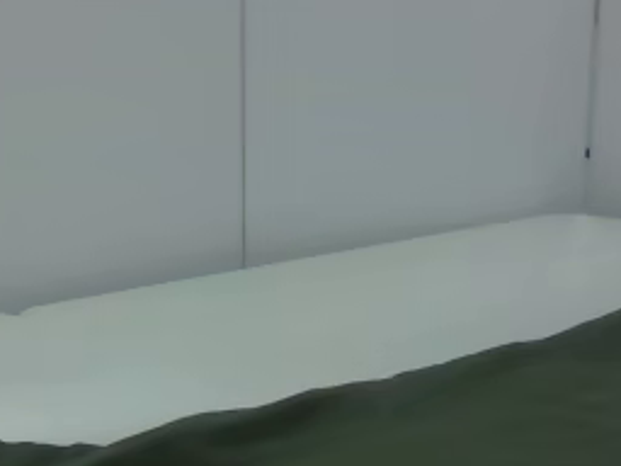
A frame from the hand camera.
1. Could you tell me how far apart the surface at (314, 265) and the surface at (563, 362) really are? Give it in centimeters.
33.7
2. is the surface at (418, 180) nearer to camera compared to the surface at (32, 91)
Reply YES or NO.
NO
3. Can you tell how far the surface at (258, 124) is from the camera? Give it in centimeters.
113.7
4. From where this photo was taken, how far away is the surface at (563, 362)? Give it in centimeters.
82.8
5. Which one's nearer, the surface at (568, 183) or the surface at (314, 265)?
surface at (314, 265)
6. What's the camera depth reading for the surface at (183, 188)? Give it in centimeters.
109.8
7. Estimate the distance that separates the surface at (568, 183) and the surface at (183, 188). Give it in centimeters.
44.8
